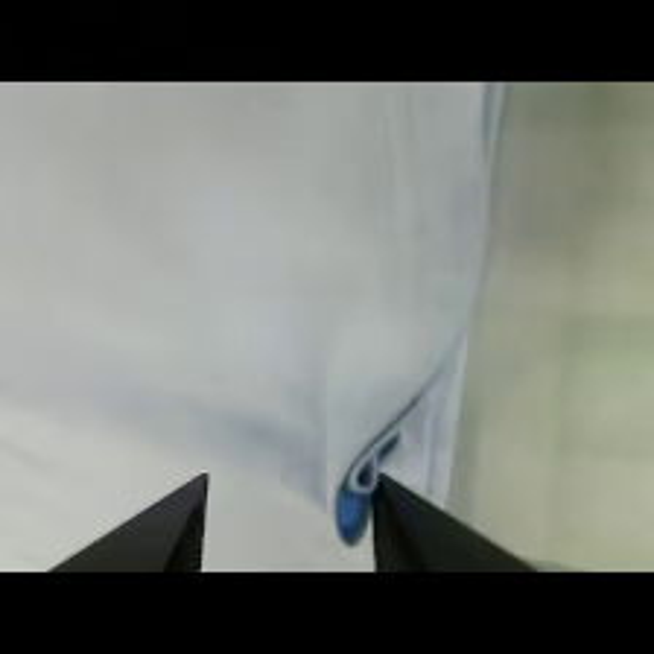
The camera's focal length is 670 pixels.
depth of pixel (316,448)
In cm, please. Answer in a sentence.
The estimated depth of pixel (316,448) from the camera is 22.4 cm.
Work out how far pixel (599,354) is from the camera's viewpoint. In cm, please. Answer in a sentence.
The camera is separated from pixel (599,354) by 16.3 cm.
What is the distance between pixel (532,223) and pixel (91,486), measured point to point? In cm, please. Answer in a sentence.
The straight-line distance between pixel (532,223) and pixel (91,486) is 22.0 cm.
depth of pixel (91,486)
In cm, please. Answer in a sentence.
The camera sees pixel (91,486) at a depth of 29.8 cm.
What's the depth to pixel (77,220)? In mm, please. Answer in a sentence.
Pixel (77,220) sits 218 mm from the camera.
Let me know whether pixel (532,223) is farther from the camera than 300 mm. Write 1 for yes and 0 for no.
0
